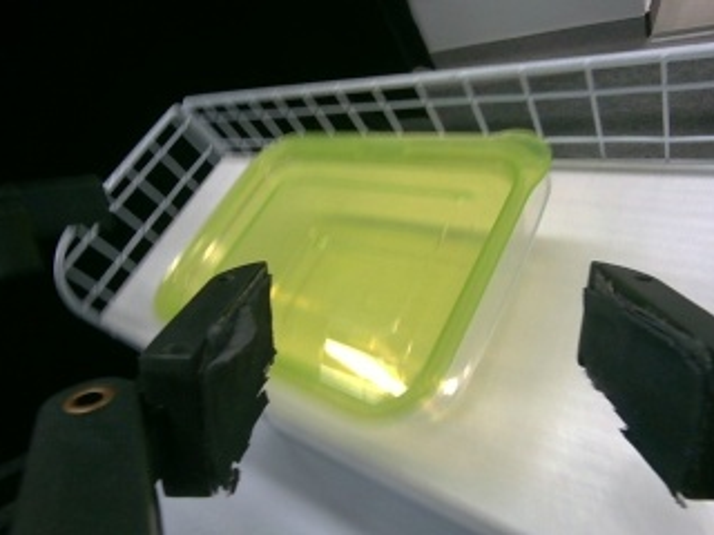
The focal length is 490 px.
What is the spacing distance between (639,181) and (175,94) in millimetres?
1208

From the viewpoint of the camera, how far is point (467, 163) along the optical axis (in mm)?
188

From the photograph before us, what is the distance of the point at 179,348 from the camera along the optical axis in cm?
7.1

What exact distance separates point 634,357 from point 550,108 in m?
1.635

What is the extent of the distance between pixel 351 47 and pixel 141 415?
4.747 ft

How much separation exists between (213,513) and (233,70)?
114.4 centimetres

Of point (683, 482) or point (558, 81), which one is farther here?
point (558, 81)

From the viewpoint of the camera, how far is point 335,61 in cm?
142.5

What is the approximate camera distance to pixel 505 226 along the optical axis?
6.25 inches

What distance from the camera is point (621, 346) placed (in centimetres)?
8.3

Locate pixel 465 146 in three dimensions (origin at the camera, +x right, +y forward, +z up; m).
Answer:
(0.043, 0.188, 0.048)

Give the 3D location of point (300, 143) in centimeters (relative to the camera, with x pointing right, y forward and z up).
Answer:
(-2.8, 24.7, 6.3)

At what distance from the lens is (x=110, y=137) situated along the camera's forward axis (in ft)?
3.658

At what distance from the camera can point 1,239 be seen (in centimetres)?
16.9

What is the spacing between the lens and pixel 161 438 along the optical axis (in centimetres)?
7.2

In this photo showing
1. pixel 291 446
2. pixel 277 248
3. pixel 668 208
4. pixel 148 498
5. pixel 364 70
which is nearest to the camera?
pixel 148 498

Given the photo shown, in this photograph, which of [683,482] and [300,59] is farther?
[300,59]
